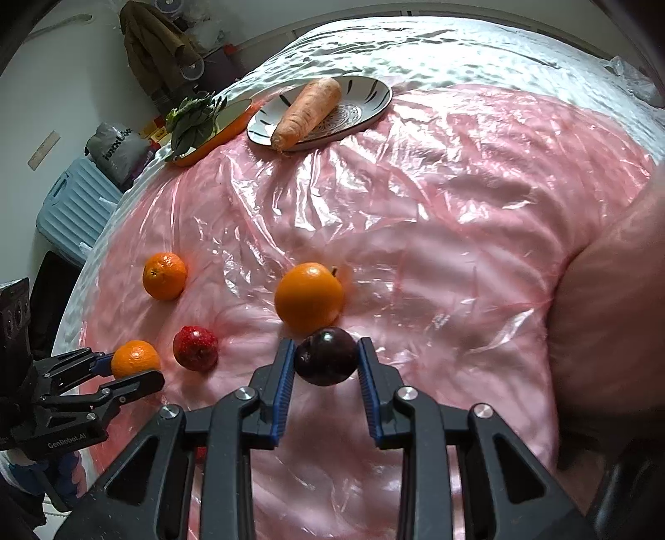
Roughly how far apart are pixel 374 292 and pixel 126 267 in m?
0.295

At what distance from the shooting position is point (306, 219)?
0.186 m

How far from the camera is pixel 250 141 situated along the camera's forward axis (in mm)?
283

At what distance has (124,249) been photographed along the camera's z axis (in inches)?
10.58

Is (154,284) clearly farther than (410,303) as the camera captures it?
Yes

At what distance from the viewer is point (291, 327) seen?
0.153 metres

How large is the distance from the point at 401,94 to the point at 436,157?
14.9cm

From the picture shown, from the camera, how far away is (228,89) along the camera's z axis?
21.09 inches

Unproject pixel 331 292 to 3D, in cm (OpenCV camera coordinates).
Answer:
(0.3, 0.8, 14.2)

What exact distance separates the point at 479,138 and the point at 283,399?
240 mm

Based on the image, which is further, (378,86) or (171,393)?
(378,86)

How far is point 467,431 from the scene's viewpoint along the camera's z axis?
6.0cm

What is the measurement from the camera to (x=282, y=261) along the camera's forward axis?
0.180 m

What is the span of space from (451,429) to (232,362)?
14.1 centimetres

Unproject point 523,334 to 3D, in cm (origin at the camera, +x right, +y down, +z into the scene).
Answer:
(11.3, 3.2, 11.2)

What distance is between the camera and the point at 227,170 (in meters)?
0.252

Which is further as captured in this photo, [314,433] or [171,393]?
[171,393]

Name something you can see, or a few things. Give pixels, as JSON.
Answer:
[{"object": "blue ribbed suitcase", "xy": [71, 208]}]
